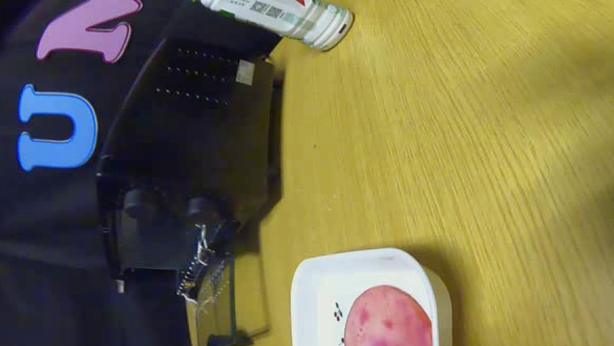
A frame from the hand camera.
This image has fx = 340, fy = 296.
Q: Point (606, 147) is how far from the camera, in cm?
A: 10.8 centimeters
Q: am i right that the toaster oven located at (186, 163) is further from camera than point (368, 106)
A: Yes
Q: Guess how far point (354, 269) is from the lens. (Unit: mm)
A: 206 millimeters
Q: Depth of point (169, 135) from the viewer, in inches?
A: 13.2 inches
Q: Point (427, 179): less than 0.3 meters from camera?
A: Yes
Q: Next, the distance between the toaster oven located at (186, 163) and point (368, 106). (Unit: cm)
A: 18.4 centimeters
